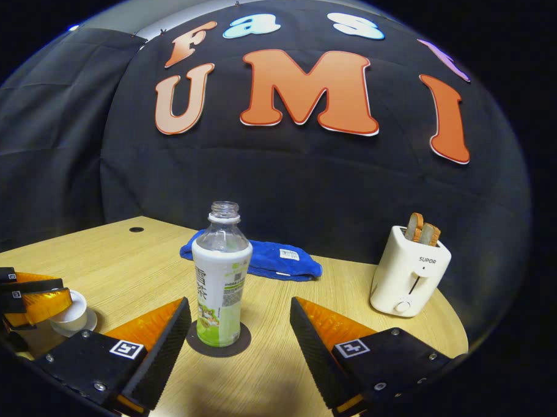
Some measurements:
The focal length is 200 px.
- d(the light wooden table at (x=120, y=262), the black cloth wall at (x=273, y=176)) (cm): 51
- d(the bottle at (x=219, y=285), the coaster at (x=218, y=347)) (cm): 15
- d(the spot at (x=205, y=148), the spot at (x=320, y=215)) (cm): 45
- d(the spot at (x=219, y=250), the spot at (x=159, y=247)) (cm): 47
